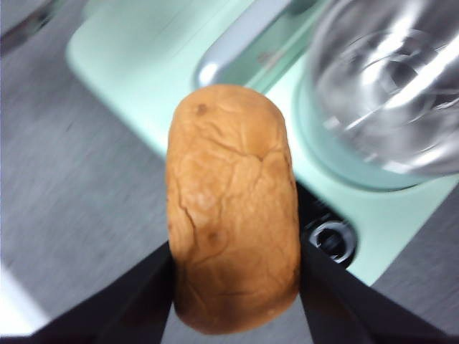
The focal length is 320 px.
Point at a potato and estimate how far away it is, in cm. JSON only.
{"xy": [233, 208], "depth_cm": 9.9}
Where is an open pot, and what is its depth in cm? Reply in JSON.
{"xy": [391, 94], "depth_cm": 26.9}
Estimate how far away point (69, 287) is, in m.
0.345
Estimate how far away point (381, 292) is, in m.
0.321
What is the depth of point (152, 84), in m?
0.286
